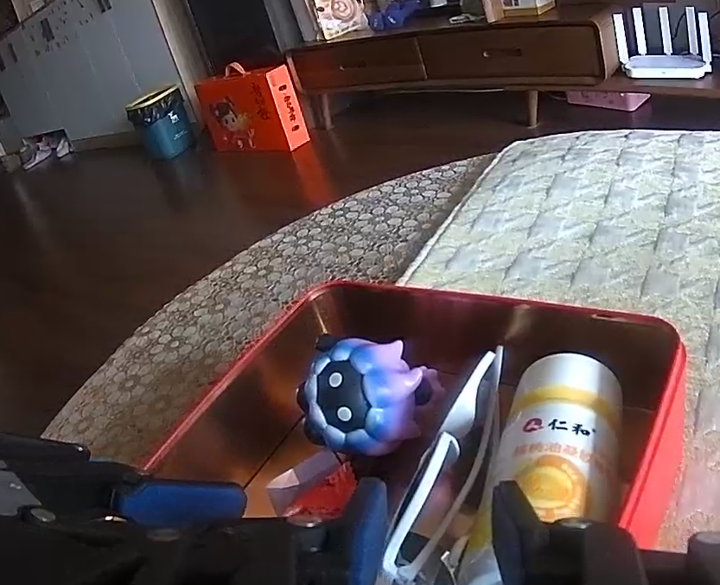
Between point (642,155) and point (136,1), how far is it? Report lengths in m. Tell me briefly. -> The distance of point (136,1) from point (642,155) is about 2.75 metres.
Which is the more distant of point (170,385) and point (136,1)? Tell me briefly. -> Looking at point (170,385) and point (136,1), the one further back is point (136,1).
In this photo, does point (506,30) lie less than 1 metre from the point the shot was taken from? Yes or no? -> no
Guess how far point (164,42) is from the lens. Report lengths in m. Tell me briefly. -> Point (164,42) is at a depth of 2.63 metres.
What is the distance between the camera and point (446,465)? Report lengths in m. Tell me briefly. -> From the viewpoint of this photo, point (446,465) is 0.22 metres away.
At what distance from the camera does point (27,202) appear? Report lengths in m. Tell me briefly. -> Relative to the camera, point (27,202) sits at a depth of 3.27 metres.
does the camera sit more than 0.74 metres from point (642,155)
Yes or no? -> no
